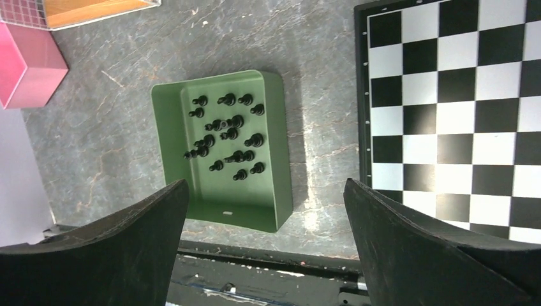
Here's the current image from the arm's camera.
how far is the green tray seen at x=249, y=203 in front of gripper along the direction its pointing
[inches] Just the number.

5.0

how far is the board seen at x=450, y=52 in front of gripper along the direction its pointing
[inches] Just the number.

6.2

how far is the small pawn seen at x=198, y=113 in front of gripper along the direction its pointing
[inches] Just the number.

9.2

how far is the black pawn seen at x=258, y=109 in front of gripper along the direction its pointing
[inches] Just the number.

7.9

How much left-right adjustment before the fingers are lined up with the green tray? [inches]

1.1 to the left

